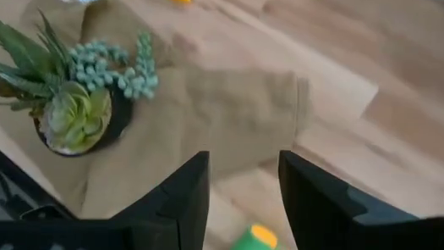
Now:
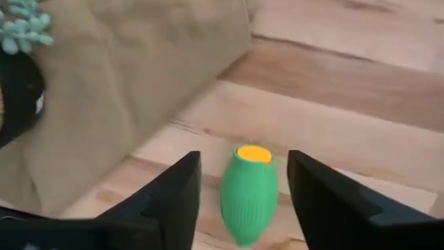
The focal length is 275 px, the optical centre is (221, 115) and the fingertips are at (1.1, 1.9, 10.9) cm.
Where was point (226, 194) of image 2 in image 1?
out of view
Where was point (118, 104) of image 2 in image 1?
[175, 154]
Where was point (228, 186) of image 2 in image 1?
out of view
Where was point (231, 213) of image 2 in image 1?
out of view
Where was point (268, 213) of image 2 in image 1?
out of view
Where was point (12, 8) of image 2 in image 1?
[138, 66]
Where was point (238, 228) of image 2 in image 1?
out of view
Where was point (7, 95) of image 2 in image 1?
[111, 122]
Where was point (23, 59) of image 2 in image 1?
[127, 101]
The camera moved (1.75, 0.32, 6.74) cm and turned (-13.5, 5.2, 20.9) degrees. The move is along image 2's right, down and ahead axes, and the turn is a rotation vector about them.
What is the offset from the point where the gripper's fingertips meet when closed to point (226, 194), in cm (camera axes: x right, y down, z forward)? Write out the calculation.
Match in image 1: out of view, so can't triangulate
Estimated depth: about 22.1 cm
Right of the camera = (x - centre x) * depth / focal length = (226 - 221) * 22.1 / 275 = 0.4 cm
Down from the camera = (y - centre y) * depth / focal length = (194 - 115) * 22.1 / 275 = 6.3 cm
From the fingertips = (right, down, depth) - fingertips = (0.4, 6.3, 22.1) - (1.1, 1.9, 10.9) = (-0.7, 4.4, 11.2) cm
Is that point where the fingertips would close? no
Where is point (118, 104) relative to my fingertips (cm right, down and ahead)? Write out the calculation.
Match in image 1: (175, 154)
Lens distortion: small
Corrected for the turn = (175, 154) rotated by (13.5, -5.2, -20.9) degrees = (155, 109)
Shift in x = 155 - 118 = 37 px
Pixels from centre = 155 - 221 = -66 px
Depth = (focal length * move right - pixels from centre * move ahead) / shift = (275 * 1.75 - (-66) * 6.74) / 37 = (481.25 - (-444.84)) / 37 = 926.09 / 37 = 25.0 cm
Right of the camera = (x - centre x) * depth / focal length = (118 - 221) * 25.0 / 275 = -9.4 cm
Down from the camera = (y - centre y) * depth / focal length = (104 - 115) * 25.0 / 275 = -1.0 cm
From the fingertips = (right, down, depth) - fingertips = (-9.4, -1.0, 25.0) - (1.1, 1.9, 10.9) = (-10.5, -2.9, 14.1) cm
Is that point where the fingertips would close? no
